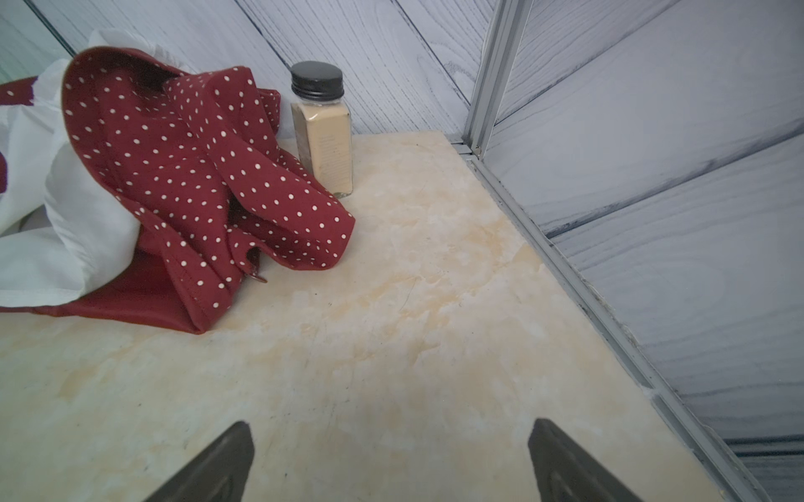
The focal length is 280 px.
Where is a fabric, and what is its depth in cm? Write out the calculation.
Position in the image: (174, 140)
Opposite edges: (181, 330), (221, 70)
Span in the image = sqrt((221 - 181)^2 + (330 - 70)^2) = 263 px
Physical span: about 17.2 cm
Depth = focal length * physical span / span in the image = 280 * 17.2 / 263 = 18.3 cm
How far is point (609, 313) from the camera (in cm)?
26.2
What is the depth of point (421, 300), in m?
0.216
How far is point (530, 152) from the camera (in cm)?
35.4
